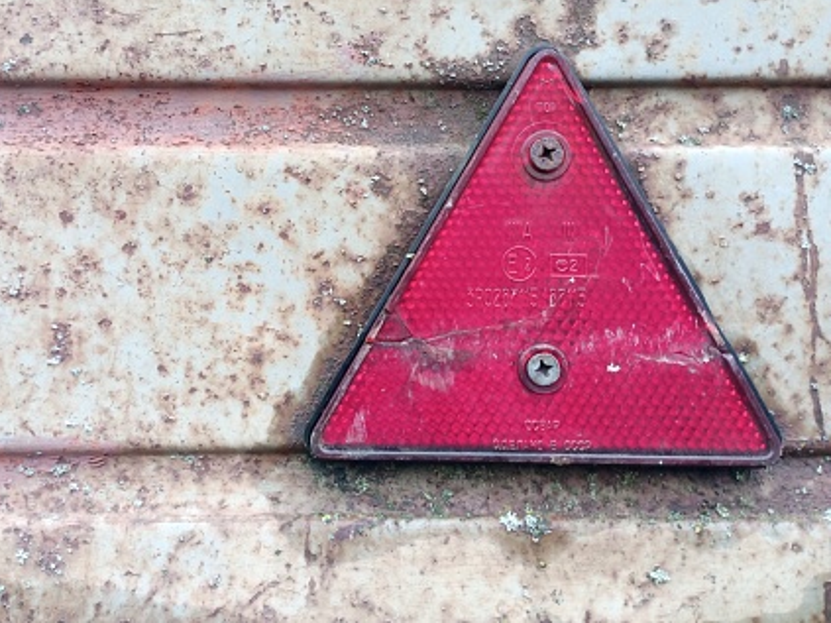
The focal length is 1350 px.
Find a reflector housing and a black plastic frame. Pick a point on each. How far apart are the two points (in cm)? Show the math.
Reflector housing: pixel (545, 315), depth ≈ 45.9 cm
Black plastic frame: pixel (425, 242), depth ≈ 45.7 cm
Offset across the image ≈ 4.8 cm
Depth offset = 45.9 − 45.7 = 0.2 cm
Total distance = √(offset across the image² + depth offset²) = √(4.8² + 0.2²) = 4.8 cm
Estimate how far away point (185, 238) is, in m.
0.476
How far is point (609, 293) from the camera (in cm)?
45.9
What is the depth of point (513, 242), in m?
0.457
